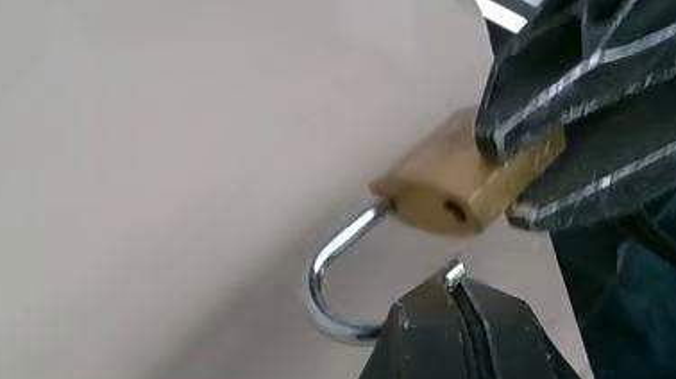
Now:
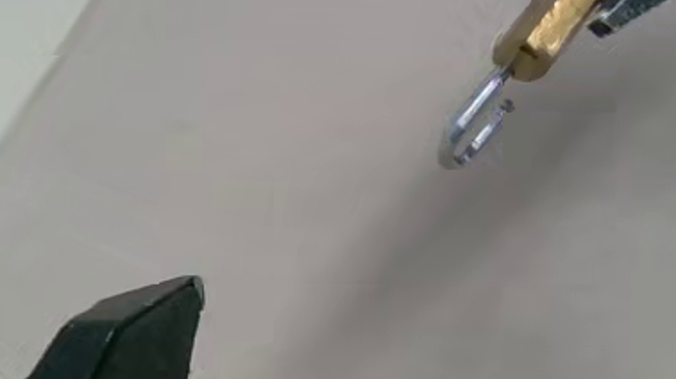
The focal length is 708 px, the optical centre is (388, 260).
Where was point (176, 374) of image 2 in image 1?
on the gripper
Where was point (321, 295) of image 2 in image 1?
out of view
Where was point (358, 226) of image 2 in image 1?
out of view
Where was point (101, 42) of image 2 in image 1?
out of view
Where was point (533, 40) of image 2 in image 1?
moved
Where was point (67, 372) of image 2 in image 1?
on the gripper
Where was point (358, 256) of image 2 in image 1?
out of view
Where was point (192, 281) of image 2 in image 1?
on the gripper
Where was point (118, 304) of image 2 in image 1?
on the gripper
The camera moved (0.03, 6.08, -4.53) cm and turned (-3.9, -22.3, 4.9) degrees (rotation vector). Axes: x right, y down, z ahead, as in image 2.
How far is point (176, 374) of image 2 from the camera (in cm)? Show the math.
In image 1: it moves with the camera, so can't triangulate
Depth by eye ≈ 9.2 cm
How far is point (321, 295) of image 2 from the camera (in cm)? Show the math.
In image 1: out of view, so can't triangulate
Depth by eye ≈ 26.5 cm
